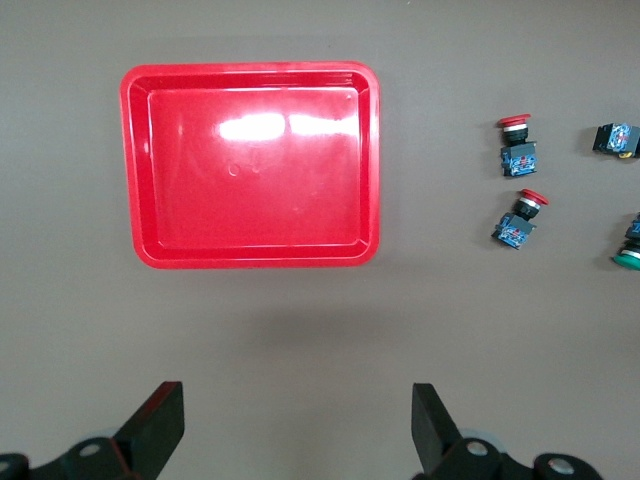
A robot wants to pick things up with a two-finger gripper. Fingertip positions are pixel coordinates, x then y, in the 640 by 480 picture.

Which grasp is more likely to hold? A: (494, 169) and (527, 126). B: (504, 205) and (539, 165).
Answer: A

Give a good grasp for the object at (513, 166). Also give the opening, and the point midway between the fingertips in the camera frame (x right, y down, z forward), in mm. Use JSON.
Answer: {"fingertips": [[488, 153], [538, 139]], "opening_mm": 69, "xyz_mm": [258, -133, 522]}

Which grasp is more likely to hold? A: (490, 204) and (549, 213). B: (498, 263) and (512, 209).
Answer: A

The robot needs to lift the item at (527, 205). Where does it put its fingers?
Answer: [[497, 204], [535, 233]]

